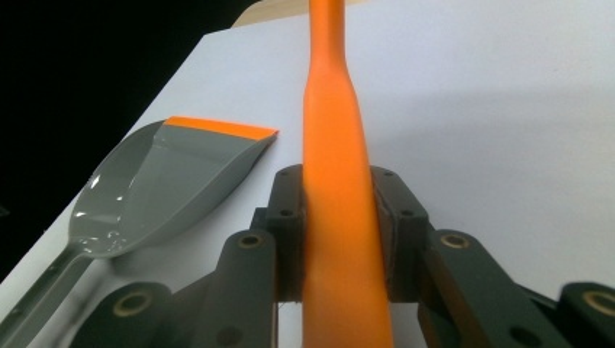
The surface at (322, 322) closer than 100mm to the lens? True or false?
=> True
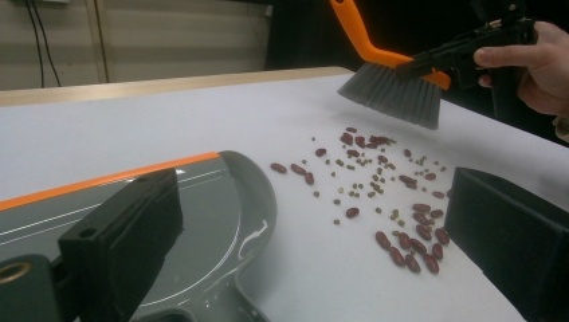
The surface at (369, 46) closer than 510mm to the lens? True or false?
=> True
